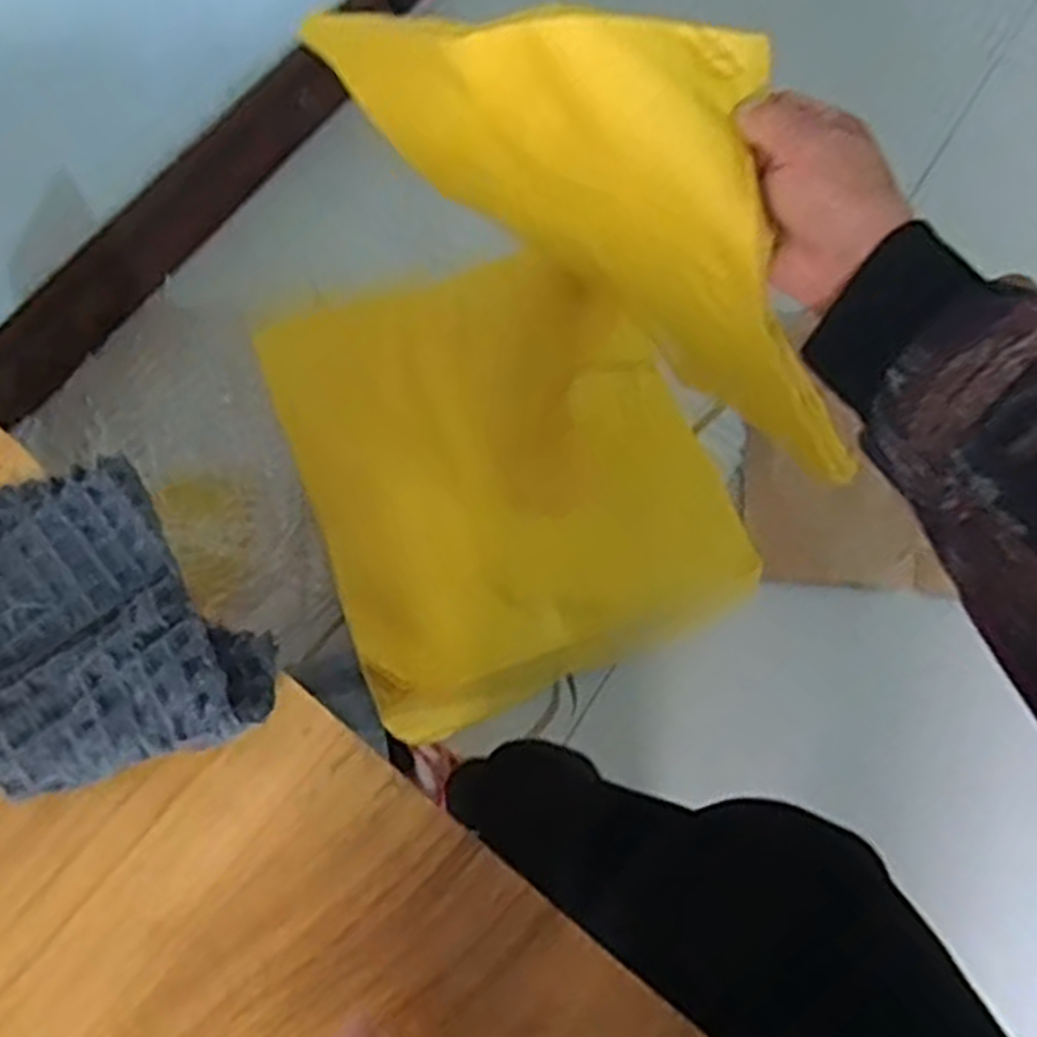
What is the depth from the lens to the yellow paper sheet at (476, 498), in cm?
73.8
